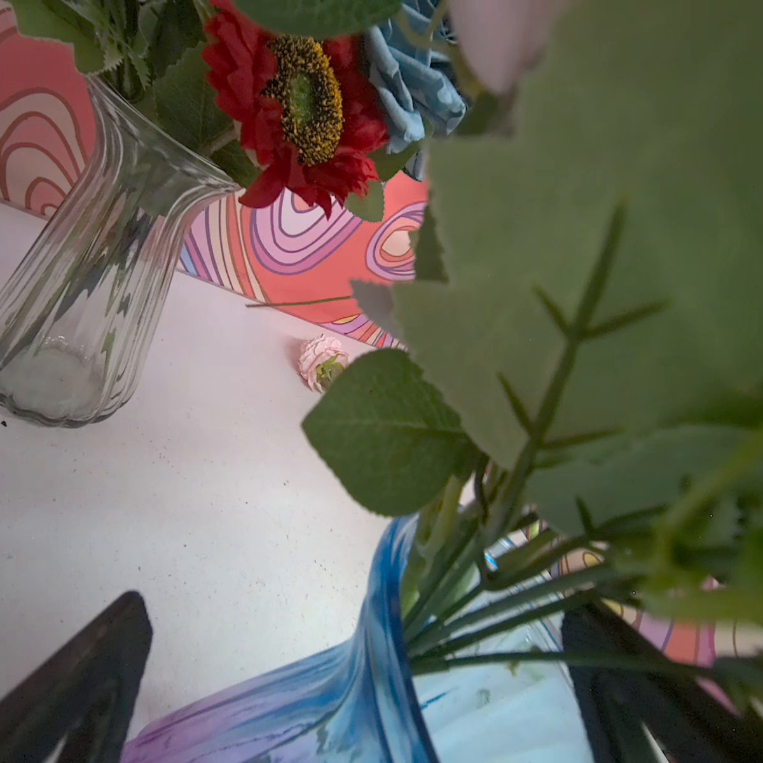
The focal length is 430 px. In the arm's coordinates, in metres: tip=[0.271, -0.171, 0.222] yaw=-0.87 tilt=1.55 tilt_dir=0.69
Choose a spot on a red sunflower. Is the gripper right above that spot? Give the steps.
Red sunflower: at (294, 88)
Spot straight below the gripper: (354, 617)
Gap right in the image ≈ -0.086 m
Gap up in the image ≈ 0.150 m
Image right, in the arm's axes = (cos(yaw), sin(yaw)) = (cos(-0.87), sin(-0.87)) = (0.645, -0.764)
Image up, in the arm's axes = (-sin(yaw), cos(yaw)) = (0.764, 0.645)
Move = gap right × image right + gap up × image up = -0.086 × (0.645, -0.764) + 0.150 × (0.764, 0.645) = (0.059, 0.162) m
New position = tip + move = (0.271, -0.171) + (0.059, 0.162) = (0.330, -0.009) m
Distance to move = √(0.059² + 0.162²) = 0.172 m
Lined up (within 0.02 m)? 0.172 ≥ 0.02, so no
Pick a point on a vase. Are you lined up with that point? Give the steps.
Vase: at (69, 322)
Spot straight below the gripper: (354, 617)
Gap right in the image ≈ -0.132 m
Gap up in the image ≈ 0.191 m
Image right, in the arm's axes = (cos(yaw), sin(yaw)) = (cos(-0.87), sin(-0.87)) = (0.645, -0.764)
Image up, in the arm's axes = (-sin(yaw), cos(yaw)) = (0.764, 0.645)
Move = gap right × image right + gap up × image up = -0.132 × (0.645, -0.764) + 0.191 × (0.764, 0.645) = (0.061, 0.224) m
New position = tip + move = (0.271, -0.171) + (0.061, 0.224) = (0.332, 0.053) m
Distance to move = √(0.061² + 0.224²) = 0.232 m
Lined up (within 0.02 m)? 0.232 ≥ 0.02, so no
